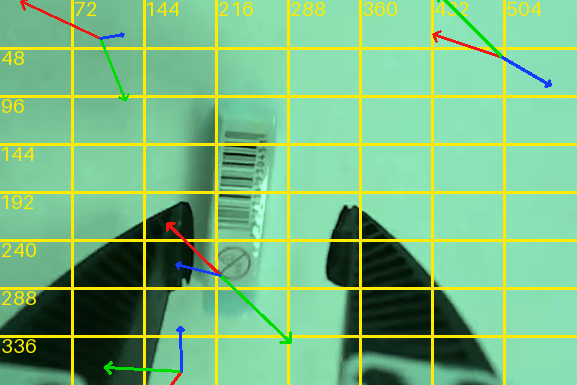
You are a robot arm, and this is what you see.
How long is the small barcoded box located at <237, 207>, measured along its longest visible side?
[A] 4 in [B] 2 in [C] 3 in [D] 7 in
C
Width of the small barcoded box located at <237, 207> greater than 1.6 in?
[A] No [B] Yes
A
